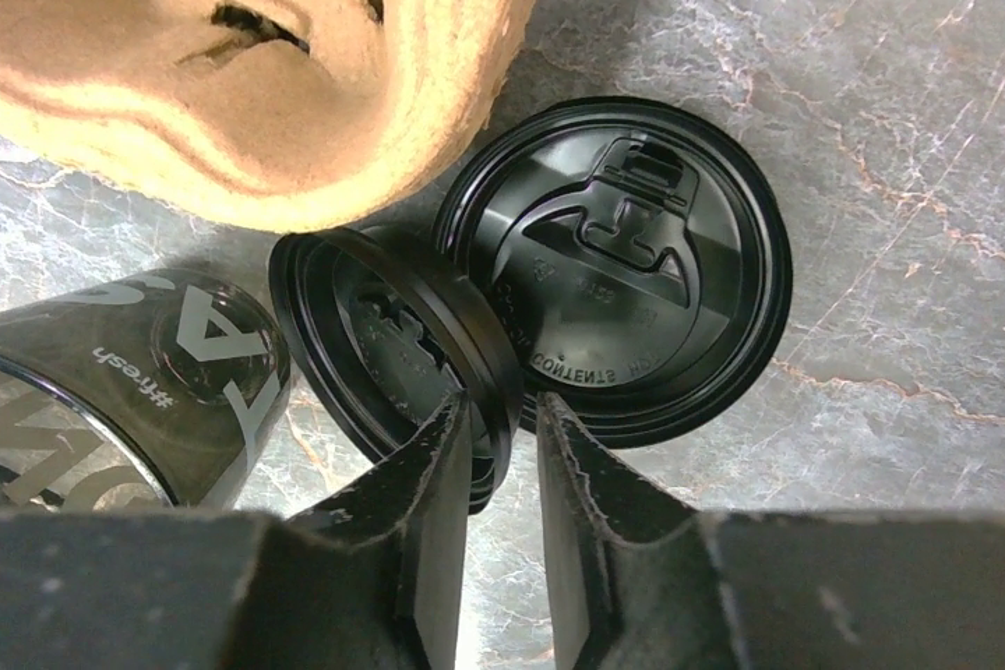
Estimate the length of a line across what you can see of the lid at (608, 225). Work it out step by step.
True size ≈ 9.3 cm
Edges: (552, 107), (701, 423)
Size in pixels = √((701 − 552)² + (423 − 107)²) = 349 px
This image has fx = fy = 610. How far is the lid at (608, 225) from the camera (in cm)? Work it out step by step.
Distance = focal length × true size / size in pixels = 610 × 9.3 / 349 = 16.3 cm
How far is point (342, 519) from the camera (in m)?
0.073
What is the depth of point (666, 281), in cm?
16.4
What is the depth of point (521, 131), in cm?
14.8
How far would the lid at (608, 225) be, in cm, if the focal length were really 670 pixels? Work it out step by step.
Distance = focal length × true size / size in pixels = 670 × 9.3 / 349 = 17.9 cm
